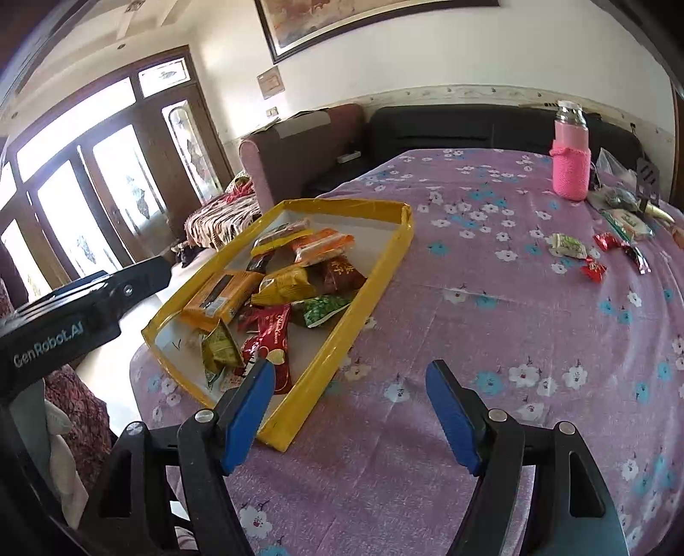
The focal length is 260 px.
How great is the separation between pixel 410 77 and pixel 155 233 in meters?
2.921

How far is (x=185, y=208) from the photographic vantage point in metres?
2.570

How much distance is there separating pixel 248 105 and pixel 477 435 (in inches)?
123.14

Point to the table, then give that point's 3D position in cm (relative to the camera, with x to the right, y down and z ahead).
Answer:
(492, 325), at (12.7, 2.8, 20.7)

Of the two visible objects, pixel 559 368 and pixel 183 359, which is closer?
pixel 559 368

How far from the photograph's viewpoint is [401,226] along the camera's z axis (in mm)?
285

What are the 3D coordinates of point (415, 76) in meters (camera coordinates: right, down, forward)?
(0.438, -1.442, 1.256)

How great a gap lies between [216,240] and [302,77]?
5.275 ft

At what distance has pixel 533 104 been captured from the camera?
3.082 feet

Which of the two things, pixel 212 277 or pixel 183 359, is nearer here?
pixel 183 359

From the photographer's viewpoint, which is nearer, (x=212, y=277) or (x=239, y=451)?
(x=239, y=451)

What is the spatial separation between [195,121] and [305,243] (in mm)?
3377

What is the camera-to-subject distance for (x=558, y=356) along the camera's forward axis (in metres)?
0.163

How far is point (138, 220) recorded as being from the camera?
7.013 feet

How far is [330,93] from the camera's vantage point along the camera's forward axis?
165.7cm

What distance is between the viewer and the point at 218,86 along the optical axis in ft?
6.815

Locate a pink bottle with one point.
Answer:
[571, 165]

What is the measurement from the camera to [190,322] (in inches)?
10.58

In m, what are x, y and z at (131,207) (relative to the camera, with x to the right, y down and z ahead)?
(-2.374, -0.952, 2.021)
